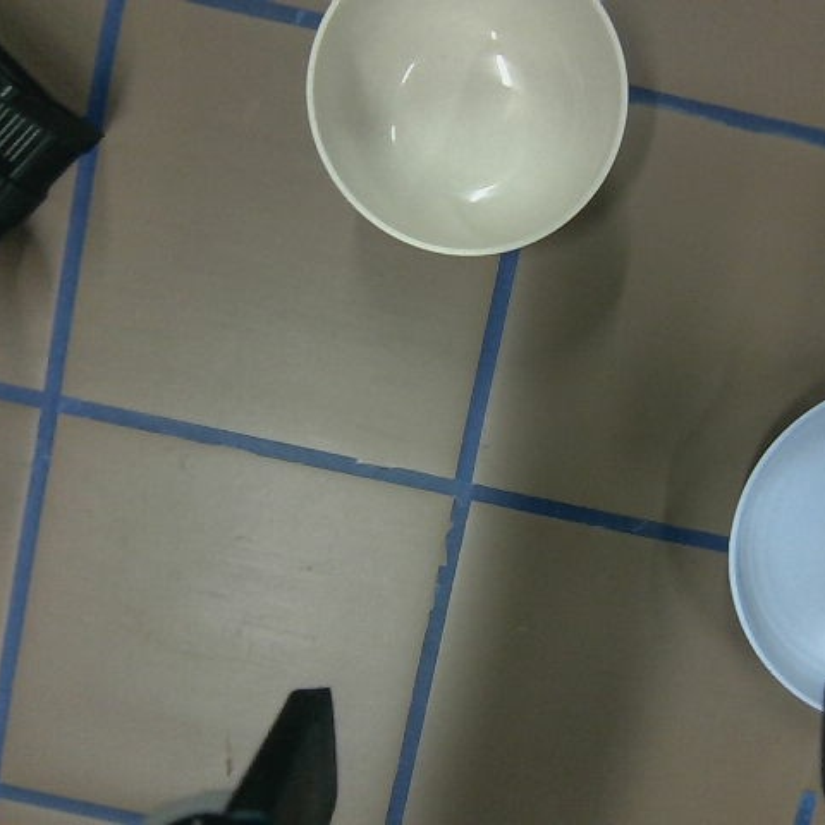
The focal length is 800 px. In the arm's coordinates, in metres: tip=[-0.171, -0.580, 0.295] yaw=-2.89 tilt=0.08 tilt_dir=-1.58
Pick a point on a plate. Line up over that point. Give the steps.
Plate: pixel (817, 549)
Going straight down, the gripper lands at: (527, 495)
Offset right in the picture ≈ 0.166 m
Offset up in the picture ≈ -0.036 m
Picture right, in the arm's axes = (cos(yaw), sin(yaw)) = (cos(-2.89), sin(-2.89)) = (-0.969, -0.249)
Picture up, in the arm's axes = (-sin(yaw), cos(yaw)) = (0.249, -0.969)
Move = offset right · picture right + offset up · picture up = 0.166 · (-0.969, -0.249) + (-0.036) · (0.249, -0.969) = (-0.170, -0.006) m
New position = tip + move = (-0.171, -0.580) + (-0.170, -0.006) = (-0.341, -0.586) m
Length of the move = √((-0.170)² + (-0.006)²) = 0.170 m
Lined up to begin with (within 0.02 m)? 0.170 ≥ 0.02, so no
